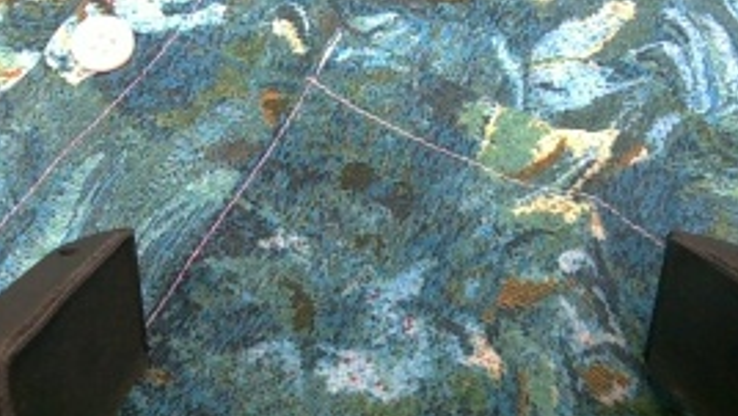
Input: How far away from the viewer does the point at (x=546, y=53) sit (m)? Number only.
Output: 0.131
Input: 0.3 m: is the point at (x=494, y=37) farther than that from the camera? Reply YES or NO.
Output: NO
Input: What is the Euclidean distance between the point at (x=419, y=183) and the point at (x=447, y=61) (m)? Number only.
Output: 0.031
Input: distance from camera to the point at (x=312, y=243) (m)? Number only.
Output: 0.110
